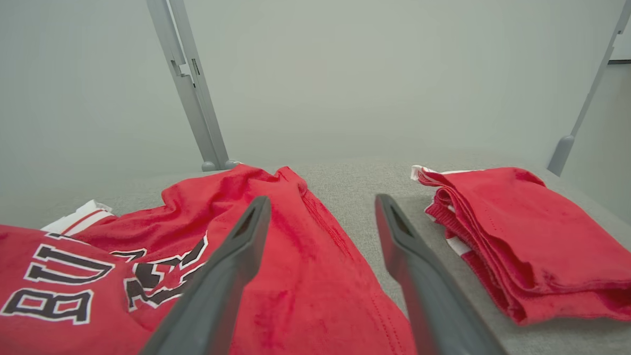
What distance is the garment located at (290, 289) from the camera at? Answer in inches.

8.4

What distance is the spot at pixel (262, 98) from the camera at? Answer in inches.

25.6

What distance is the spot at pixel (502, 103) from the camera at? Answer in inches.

26.1

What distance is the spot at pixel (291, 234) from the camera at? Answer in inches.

10.1

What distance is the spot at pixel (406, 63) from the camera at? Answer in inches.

24.2

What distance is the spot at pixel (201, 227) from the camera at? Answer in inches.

10.8

